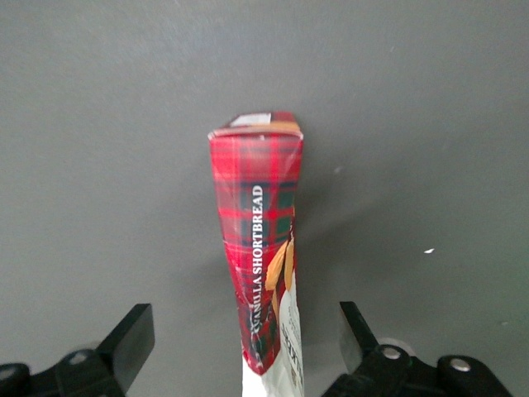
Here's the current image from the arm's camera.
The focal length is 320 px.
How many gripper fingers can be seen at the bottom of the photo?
Two gripper fingers
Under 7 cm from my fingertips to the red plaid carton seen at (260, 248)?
yes
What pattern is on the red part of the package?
It has a plaid pattern with dark lines crossing the red.
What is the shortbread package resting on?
The shortbread package is on a plain grey surface.
